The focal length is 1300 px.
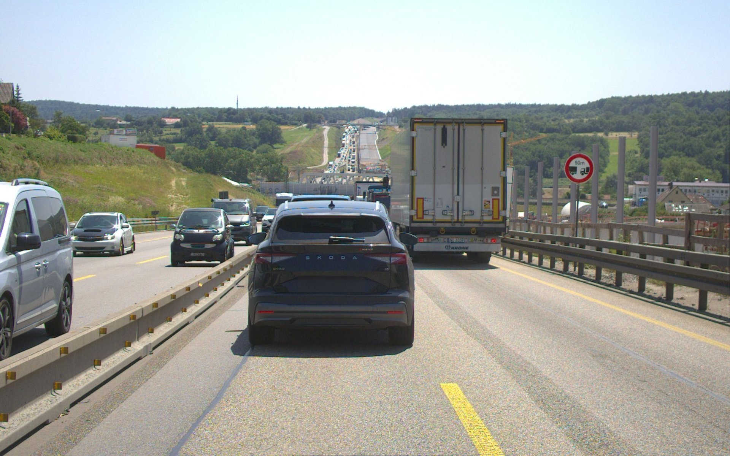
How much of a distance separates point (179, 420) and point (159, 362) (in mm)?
3476

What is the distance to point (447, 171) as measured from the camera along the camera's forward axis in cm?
3452

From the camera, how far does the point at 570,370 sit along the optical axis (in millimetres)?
12480

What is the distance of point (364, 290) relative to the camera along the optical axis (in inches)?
516

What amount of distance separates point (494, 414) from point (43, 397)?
3279 millimetres

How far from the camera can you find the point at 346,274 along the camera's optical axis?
1306 centimetres

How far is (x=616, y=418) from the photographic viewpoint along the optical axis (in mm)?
9608

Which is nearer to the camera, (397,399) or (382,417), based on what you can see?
(382,417)

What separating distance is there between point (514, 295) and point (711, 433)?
46.3 feet

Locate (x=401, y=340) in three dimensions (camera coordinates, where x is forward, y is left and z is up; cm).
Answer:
(1376, -41, -123)

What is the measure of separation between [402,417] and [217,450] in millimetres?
1918

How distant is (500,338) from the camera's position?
51.2 ft

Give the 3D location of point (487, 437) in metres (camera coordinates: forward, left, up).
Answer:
(8.69, -0.84, -1.42)

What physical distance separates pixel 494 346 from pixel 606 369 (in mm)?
2209

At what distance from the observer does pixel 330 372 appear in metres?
12.1

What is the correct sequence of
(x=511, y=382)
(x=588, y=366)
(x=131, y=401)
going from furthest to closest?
(x=588, y=366) > (x=511, y=382) > (x=131, y=401)

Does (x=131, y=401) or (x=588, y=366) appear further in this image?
(x=588, y=366)

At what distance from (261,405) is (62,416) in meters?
1.65

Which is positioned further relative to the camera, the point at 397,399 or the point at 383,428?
the point at 397,399

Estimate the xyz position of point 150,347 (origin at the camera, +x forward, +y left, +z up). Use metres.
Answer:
(12.95, 2.11, -1.23)

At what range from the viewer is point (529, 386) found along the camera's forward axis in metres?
11.3

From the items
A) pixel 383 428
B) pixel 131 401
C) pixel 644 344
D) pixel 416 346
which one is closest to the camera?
pixel 383 428

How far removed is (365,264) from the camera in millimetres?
13139
